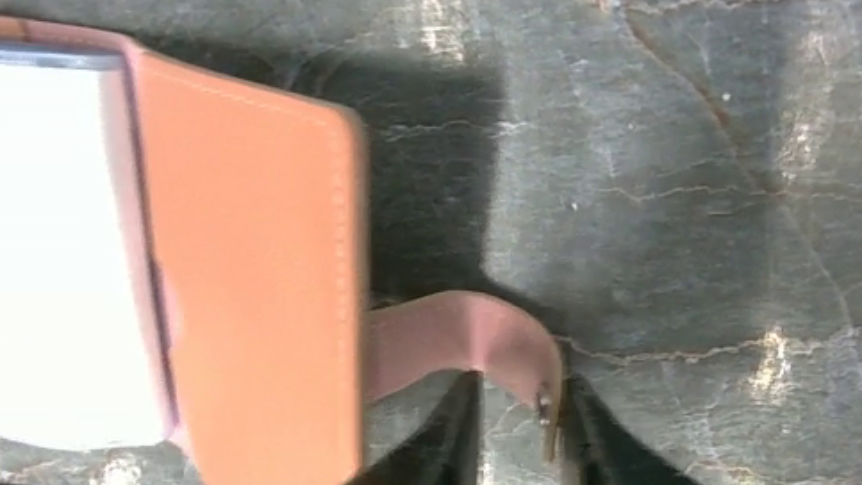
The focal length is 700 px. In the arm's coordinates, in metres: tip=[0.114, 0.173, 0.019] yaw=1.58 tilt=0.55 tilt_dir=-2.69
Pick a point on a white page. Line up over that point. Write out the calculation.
White page: pixel (63, 364)
Where the gripper would land: (529, 374)
Gap right in the picture ~ -0.105 m
Gap up in the picture ~ 0.000 m
Picture right, in the arm's axes = (cos(yaw), sin(yaw)) = (cos(1.58), sin(1.58)) = (-0.009, 1.000)
Picture up, in the arm's axes = (-sin(yaw), cos(yaw)) = (-1.000, -0.009)
Move = gap right * picture right + gap up * picture up = -0.105 * (-0.009, 1.000) + 0.000 * (-1.000, -0.009) = (0.001, -0.105) m
Goal = tip + move = (0.114, 0.173) + (0.001, -0.105) = (0.115, 0.068) m
Distance to move = sqrt(0.001**2 + (-0.105)**2) = 0.105 m
Lined up before the move (within 0.02 m)? 0.105 >= 0.02, so no
